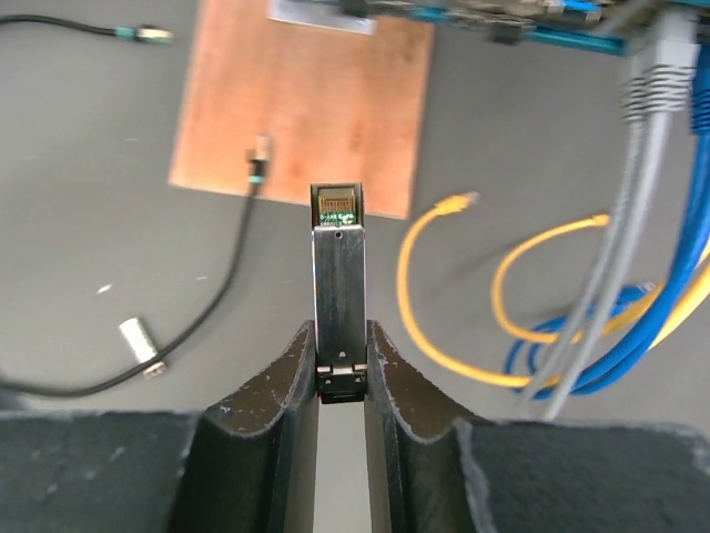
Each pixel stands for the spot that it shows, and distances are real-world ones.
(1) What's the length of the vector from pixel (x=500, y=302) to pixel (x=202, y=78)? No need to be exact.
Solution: 14 inches
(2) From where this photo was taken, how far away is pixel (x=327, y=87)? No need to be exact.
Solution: 16 inches
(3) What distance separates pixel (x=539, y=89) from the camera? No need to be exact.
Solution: 17 inches
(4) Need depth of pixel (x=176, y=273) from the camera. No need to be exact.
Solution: 16 inches
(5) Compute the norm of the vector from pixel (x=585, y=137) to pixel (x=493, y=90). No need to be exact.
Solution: 4 inches
